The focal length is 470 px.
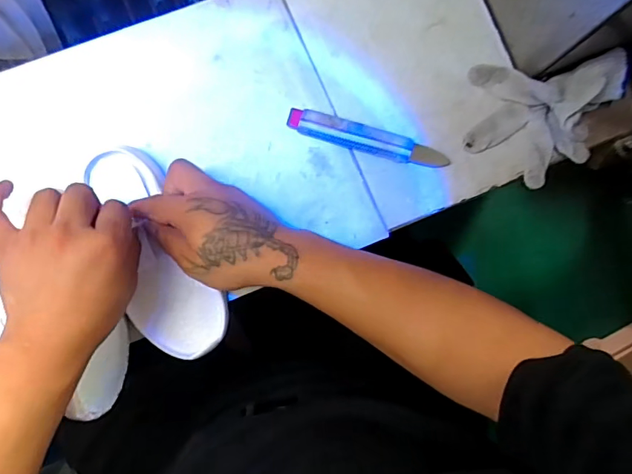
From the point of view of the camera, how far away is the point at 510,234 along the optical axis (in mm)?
1345

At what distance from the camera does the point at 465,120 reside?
492 mm

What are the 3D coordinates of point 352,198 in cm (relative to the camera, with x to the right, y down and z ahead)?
(3.7, -3.9, 48.1)

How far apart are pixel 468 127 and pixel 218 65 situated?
10.46 inches

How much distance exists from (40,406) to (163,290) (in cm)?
14.8

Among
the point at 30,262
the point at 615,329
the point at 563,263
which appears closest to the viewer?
the point at 30,262

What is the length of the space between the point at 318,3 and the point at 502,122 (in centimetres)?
22.9

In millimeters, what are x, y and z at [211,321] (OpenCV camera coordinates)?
(-97, 79, 442)

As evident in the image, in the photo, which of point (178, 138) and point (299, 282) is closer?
point (299, 282)

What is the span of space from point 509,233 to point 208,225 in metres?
1.161

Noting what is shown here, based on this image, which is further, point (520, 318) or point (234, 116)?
point (234, 116)

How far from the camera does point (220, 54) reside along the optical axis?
0.482 metres

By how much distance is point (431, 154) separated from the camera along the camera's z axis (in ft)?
1.600

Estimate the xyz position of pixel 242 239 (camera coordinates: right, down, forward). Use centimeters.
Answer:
(-5.9, 0.2, 38.2)

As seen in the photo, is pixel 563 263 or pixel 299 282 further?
pixel 563 263

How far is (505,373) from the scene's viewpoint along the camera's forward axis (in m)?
0.323

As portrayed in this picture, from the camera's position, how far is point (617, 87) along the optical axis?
482mm

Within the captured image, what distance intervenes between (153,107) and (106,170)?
86 millimetres

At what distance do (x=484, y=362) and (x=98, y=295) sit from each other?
11.08 inches

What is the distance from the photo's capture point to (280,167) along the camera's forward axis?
47.7 cm

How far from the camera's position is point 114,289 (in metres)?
0.357

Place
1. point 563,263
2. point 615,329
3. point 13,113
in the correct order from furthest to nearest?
point 563,263
point 615,329
point 13,113

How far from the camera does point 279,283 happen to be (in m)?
0.380
